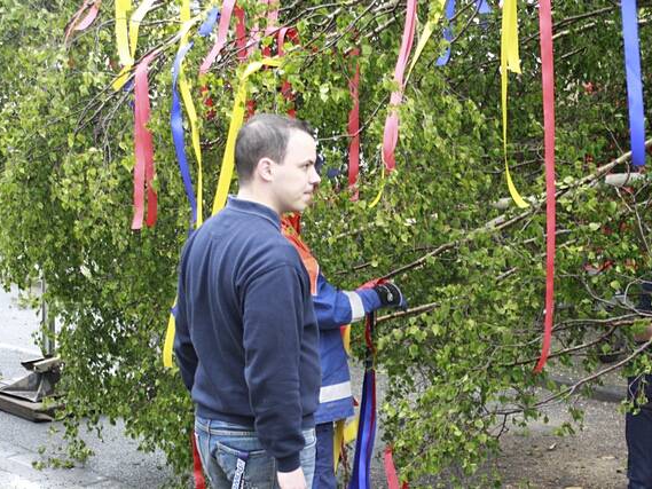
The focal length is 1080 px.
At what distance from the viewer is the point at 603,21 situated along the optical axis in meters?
4.31

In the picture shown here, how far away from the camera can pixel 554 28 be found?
4.47 meters

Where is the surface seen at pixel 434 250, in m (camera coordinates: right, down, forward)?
(0.40, 0.02, 4.00)

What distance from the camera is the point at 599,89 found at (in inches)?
184

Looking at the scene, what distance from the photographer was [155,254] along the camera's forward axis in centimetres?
449

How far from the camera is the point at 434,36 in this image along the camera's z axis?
11.5ft

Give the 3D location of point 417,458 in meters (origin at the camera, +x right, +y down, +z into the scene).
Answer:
(0.31, 0.71, 3.58)

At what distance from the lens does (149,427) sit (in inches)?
197

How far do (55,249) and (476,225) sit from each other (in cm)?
186

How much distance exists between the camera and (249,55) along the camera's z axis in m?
3.56

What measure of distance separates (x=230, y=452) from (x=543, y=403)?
137 cm

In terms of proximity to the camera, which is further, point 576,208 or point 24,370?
point 24,370

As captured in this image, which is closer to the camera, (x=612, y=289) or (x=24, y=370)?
(x=612, y=289)

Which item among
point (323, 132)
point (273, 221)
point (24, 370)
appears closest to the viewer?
point (273, 221)

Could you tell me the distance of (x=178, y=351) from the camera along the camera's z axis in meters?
3.24

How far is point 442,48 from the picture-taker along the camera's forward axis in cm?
332

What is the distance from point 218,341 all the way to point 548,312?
98 centimetres

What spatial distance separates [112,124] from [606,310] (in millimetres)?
2085

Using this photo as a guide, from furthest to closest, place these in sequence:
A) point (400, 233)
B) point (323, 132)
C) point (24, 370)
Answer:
point (24, 370), point (323, 132), point (400, 233)

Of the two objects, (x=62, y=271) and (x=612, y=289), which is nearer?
(x=612, y=289)

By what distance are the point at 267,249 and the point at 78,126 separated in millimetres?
1800

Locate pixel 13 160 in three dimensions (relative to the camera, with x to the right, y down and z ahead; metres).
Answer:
(-1.25, -0.33, 4.28)

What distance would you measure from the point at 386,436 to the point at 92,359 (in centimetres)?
170
